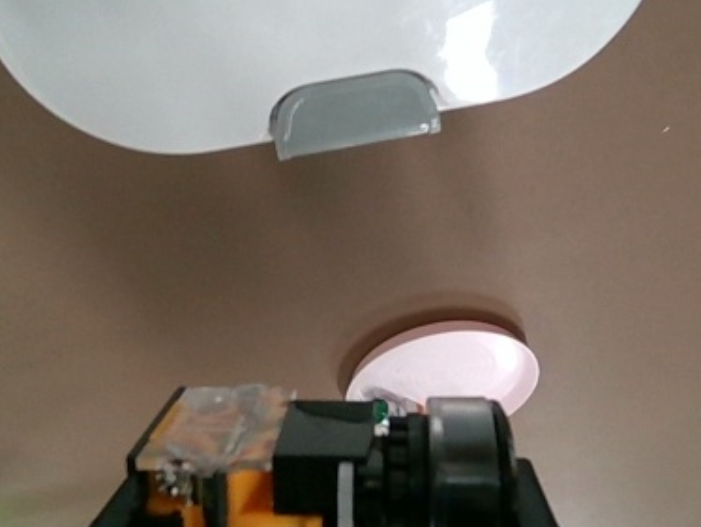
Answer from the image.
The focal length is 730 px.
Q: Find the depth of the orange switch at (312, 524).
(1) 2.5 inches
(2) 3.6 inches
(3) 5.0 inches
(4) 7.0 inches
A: 3
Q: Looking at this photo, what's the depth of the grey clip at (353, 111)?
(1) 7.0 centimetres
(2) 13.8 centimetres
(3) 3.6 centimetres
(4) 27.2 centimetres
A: 4
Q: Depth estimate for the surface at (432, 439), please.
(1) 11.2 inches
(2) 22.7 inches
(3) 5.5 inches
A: 3
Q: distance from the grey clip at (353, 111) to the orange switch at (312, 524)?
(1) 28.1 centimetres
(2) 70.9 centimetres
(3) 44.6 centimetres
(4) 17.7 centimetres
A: 4
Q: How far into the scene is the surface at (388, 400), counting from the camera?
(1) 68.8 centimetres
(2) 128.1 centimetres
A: 1
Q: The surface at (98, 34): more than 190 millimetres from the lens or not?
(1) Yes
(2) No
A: 1
